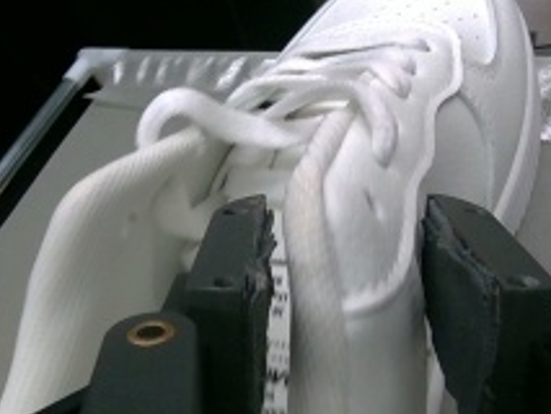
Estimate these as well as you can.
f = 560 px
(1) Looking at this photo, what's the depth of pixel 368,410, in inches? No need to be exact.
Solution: approx. 3 inches
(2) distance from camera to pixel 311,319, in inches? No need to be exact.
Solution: approx. 3 inches
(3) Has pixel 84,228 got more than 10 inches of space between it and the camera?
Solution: no
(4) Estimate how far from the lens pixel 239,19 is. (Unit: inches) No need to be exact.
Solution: approx. 52 inches
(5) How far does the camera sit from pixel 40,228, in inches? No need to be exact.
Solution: approx. 11 inches
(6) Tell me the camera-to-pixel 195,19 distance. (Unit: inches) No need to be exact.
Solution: approx. 50 inches
